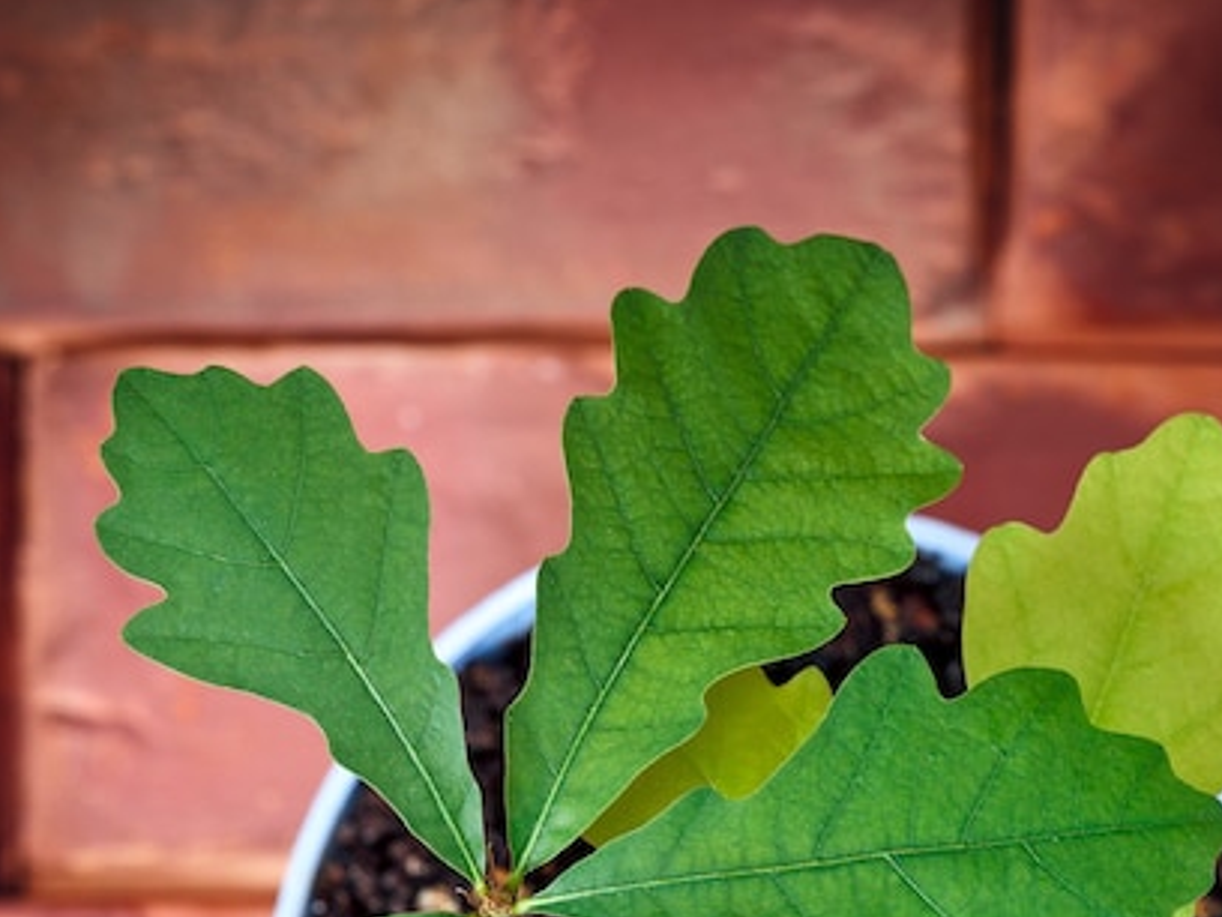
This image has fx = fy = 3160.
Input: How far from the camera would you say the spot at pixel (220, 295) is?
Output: 47.0 centimeters
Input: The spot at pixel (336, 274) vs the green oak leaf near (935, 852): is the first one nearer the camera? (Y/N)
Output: N
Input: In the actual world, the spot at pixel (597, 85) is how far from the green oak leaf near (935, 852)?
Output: 20.4 centimeters
